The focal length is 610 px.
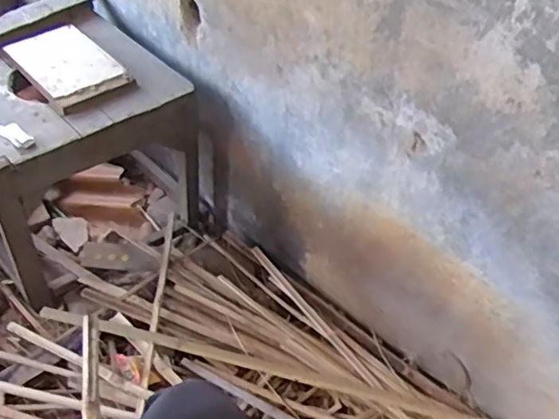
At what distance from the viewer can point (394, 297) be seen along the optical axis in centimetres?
109.4

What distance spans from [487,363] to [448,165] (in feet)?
1.185

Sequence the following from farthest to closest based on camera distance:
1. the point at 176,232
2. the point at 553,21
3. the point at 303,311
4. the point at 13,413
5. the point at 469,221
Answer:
the point at 176,232, the point at 303,311, the point at 13,413, the point at 469,221, the point at 553,21

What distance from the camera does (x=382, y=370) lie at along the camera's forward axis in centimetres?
110.7

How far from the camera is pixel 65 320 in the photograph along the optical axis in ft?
3.794

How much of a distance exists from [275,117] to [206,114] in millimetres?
197

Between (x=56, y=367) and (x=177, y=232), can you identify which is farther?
(x=177, y=232)

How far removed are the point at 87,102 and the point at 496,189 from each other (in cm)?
68.3

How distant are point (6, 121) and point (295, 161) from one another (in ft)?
1.670

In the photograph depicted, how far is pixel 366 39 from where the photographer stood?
0.857 meters

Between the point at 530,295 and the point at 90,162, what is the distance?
0.727 m

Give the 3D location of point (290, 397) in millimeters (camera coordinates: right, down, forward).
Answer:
(19, 343, 1108)

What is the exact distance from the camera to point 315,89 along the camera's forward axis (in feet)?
3.243

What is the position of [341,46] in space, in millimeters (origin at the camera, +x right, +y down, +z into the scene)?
(87, -234, 896)

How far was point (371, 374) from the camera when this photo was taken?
1.086m

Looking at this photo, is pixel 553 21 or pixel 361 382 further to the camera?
pixel 361 382

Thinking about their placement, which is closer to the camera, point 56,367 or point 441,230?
point 441,230

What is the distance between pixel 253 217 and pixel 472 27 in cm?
68.4

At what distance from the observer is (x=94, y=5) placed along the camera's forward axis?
129.0 cm

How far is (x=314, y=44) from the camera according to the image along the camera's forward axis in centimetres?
93.4

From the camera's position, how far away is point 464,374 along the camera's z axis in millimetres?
1044

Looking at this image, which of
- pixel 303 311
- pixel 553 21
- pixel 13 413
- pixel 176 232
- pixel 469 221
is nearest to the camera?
pixel 553 21

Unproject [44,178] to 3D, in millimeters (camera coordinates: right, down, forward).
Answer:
(-391, -51, 989)
